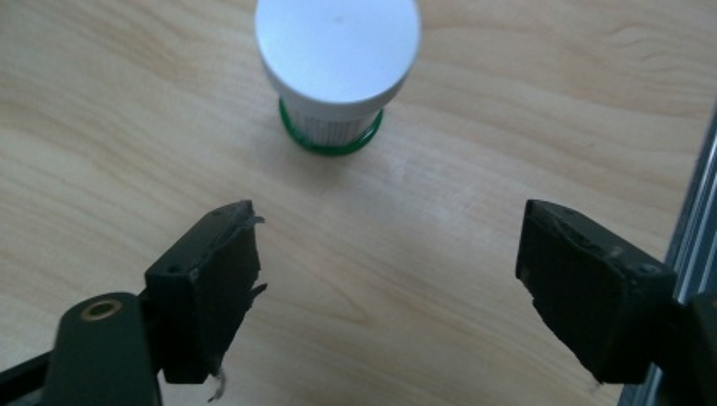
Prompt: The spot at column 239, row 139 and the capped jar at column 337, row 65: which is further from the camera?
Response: The spot at column 239, row 139

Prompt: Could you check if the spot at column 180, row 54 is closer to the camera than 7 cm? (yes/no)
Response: No

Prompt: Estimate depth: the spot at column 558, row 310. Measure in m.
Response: About 0.080 m

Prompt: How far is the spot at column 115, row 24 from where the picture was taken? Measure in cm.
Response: About 13.6 cm

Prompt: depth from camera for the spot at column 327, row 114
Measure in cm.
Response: About 9.1 cm

